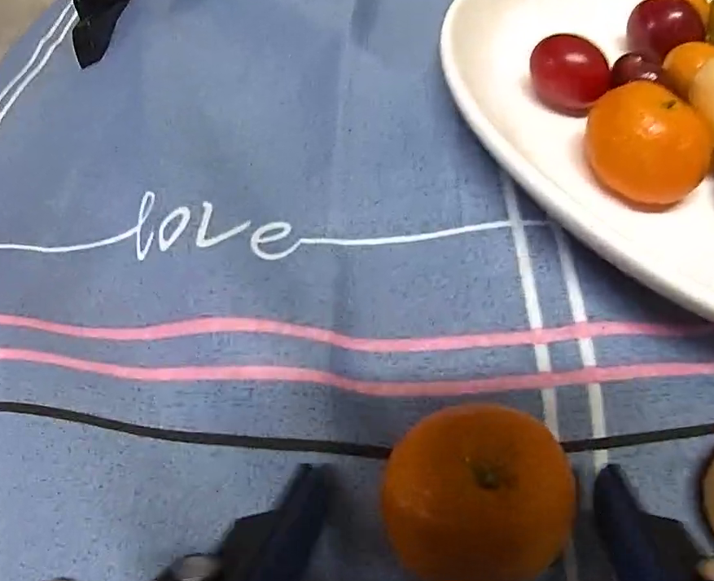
how far between pixel <400, 259> and pixel <155, 141>
(Unit: cm)
About 12.9 cm

Pixel <171, 7> — depth, in cm?
About 28.4 cm

i need the depth for pixel <678, 58>
(Unit: cm)
About 15.8 cm

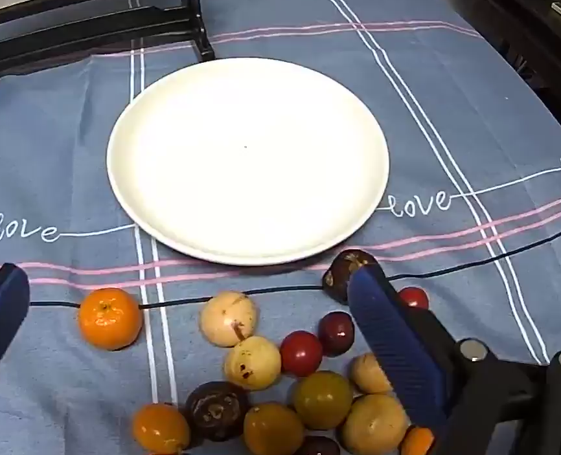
how far between pixel <217, 235> and pixel <307, 132>
(Unit: cm)
About 14.8 cm

Pixel <449, 123> — depth, in cm?
About 41.7 cm

i need the depth for pixel <217, 235>
(Unit: cm)
About 32.3 cm

